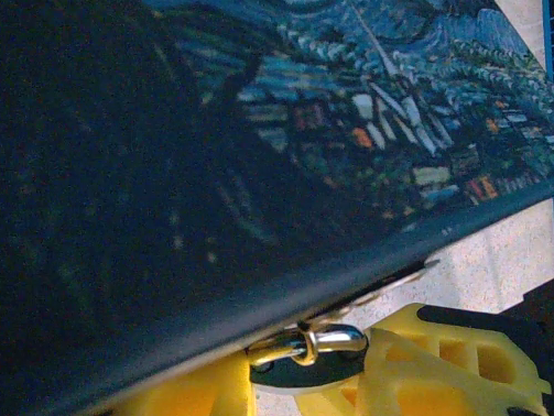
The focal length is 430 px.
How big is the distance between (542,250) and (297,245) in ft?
1.77

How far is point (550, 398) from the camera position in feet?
0.38

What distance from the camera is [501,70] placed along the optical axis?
9.4 centimetres

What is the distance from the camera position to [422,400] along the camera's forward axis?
70mm

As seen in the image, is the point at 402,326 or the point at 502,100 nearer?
the point at 502,100

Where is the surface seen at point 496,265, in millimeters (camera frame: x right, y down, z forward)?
(206, 54, 391)

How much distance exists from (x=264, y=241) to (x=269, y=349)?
0.04m

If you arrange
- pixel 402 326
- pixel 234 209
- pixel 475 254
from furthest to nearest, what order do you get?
pixel 475 254 > pixel 402 326 > pixel 234 209

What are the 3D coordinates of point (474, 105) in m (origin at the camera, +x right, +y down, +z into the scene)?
(0.040, -0.021, 0.083)

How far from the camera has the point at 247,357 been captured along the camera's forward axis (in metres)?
0.08

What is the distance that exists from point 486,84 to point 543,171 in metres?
0.02

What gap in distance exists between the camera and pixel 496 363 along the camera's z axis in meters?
0.12

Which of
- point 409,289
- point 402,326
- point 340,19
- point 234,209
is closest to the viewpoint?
point 234,209

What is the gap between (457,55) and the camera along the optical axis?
8.8 cm

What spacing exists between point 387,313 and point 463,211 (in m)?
0.21

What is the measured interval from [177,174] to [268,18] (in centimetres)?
3.1

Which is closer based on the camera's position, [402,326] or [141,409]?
[141,409]

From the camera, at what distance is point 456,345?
12.3 cm

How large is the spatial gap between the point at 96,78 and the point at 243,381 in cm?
5.1

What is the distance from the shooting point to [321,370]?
0.09 meters

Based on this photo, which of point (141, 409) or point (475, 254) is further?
point (475, 254)

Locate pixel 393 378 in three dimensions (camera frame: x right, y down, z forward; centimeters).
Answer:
(1.9, 2.8, 7.0)

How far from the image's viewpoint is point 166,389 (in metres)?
0.07
